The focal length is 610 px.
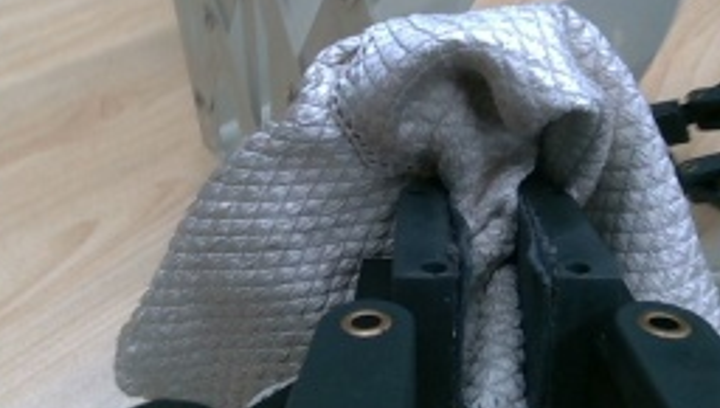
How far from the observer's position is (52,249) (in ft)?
0.846

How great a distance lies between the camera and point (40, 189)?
0.275 meters

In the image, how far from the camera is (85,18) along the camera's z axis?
1.132 ft

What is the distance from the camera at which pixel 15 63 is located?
0.320m

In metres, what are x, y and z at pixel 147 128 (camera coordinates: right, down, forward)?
(-0.101, -0.037, 0.301)

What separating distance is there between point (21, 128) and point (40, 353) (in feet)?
0.383

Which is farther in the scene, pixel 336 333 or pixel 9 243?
pixel 9 243

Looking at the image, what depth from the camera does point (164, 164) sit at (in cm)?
28.8

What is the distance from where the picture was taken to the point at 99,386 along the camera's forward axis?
0.741 ft

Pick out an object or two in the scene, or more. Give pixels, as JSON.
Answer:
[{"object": "bunched grey quilted cloth", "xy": [414, 164]}]

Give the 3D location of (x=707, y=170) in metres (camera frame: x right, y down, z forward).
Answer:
(0.144, -0.014, 0.239)

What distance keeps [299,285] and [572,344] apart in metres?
0.046

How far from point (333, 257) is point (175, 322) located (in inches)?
1.17

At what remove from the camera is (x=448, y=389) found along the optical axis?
7.5 cm

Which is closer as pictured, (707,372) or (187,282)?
(707,372)

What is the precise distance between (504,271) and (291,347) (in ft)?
0.127

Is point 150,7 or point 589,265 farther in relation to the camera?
point 150,7

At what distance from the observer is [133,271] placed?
0.254m
